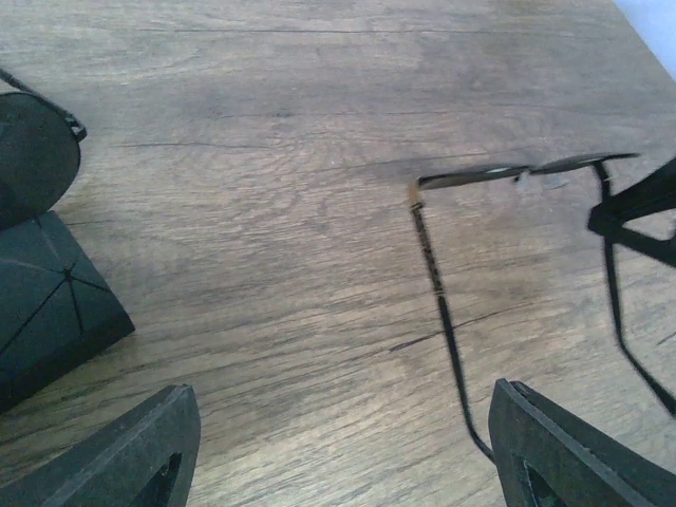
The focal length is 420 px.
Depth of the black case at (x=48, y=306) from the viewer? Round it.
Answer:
0.15 m
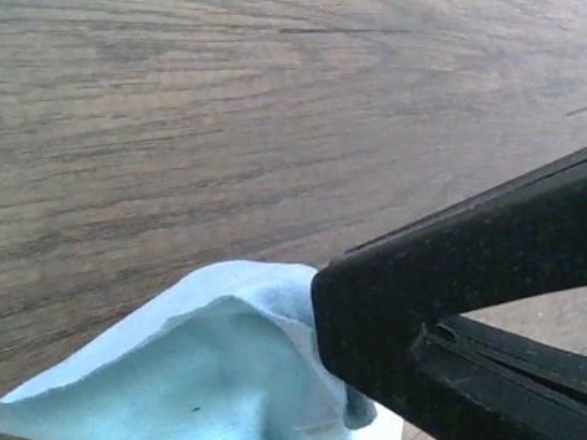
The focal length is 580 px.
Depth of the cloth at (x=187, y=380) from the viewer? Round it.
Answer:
0.13 m
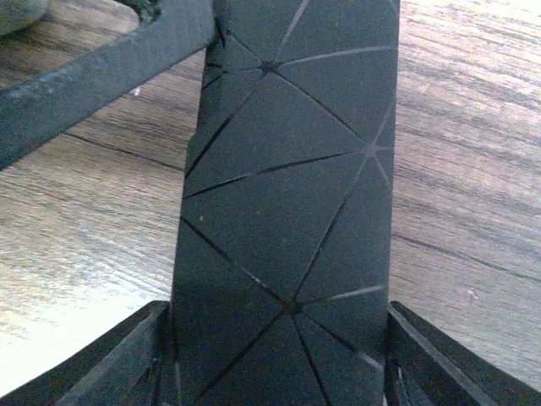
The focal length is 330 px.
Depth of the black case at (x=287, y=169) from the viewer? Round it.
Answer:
0.08 m
